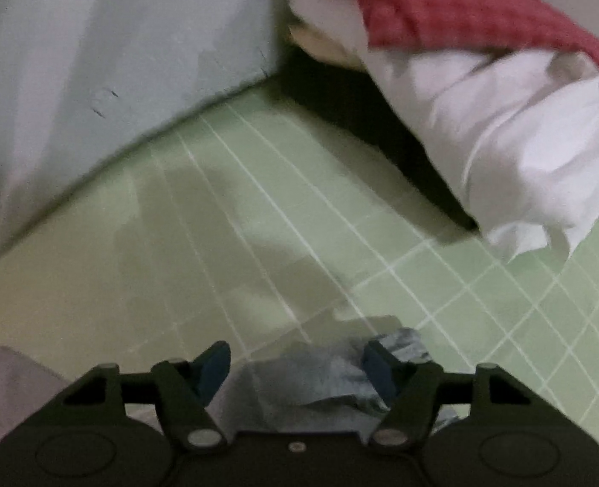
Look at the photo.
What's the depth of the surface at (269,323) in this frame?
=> 20 centimetres.
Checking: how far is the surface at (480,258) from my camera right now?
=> 22 centimetres.
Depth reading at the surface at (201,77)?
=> 31 centimetres.
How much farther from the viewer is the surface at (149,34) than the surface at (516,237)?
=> 8 centimetres.
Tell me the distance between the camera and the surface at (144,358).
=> 19 centimetres.
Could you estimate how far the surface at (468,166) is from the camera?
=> 16 centimetres.
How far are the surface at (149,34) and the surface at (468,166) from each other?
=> 31 centimetres.
